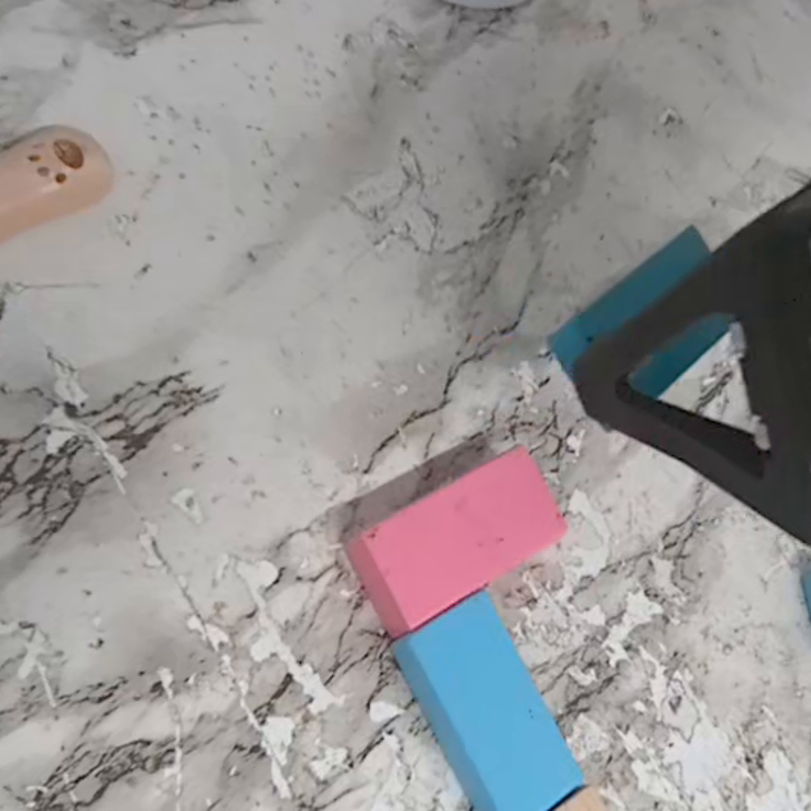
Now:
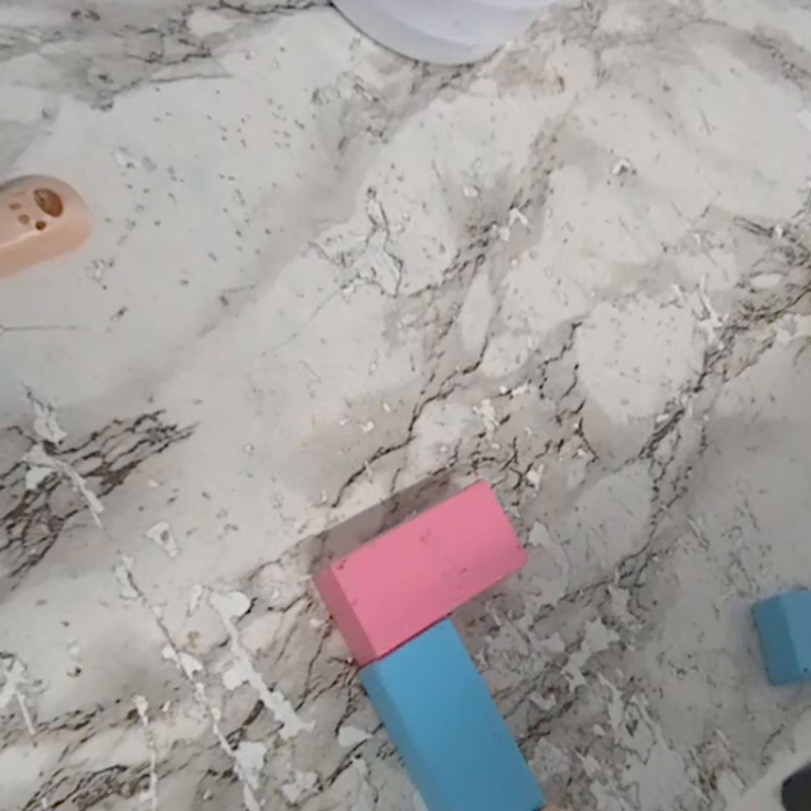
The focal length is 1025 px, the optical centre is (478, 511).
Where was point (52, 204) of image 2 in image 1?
[72, 156]
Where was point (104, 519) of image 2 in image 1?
[127, 485]
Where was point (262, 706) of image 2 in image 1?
[290, 680]
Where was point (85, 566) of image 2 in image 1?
[108, 534]
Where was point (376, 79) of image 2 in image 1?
[411, 25]
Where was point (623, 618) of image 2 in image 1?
[666, 590]
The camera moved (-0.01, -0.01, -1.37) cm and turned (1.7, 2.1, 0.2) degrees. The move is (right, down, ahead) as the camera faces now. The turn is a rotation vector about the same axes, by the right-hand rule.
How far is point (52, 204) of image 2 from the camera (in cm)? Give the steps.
Same point in image 1: (72, 156)
Lens distortion: small, but non-square pixels can throw off triangulation
Depth by eye ~ 29.2 cm
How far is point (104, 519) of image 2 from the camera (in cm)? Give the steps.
Same point in image 1: (127, 485)
Lens distortion: small
Without the rotation = (127, 485) rotated by (-1.7, -2.1, -0.2) degrees = (85, 517)
Disparity in x = 85 - 104 = -19 px
Pixels from centre = 85 - 478 = -393 px
Depth = (focal length * move right - pixels from centre * move ahead) / disparity = (1025 * (-0.01) - (-393) * (-1.37)) / (-19) = (-10.25 - 538.41) / (-19) = -548.66 / (-19) = 28.9 cm
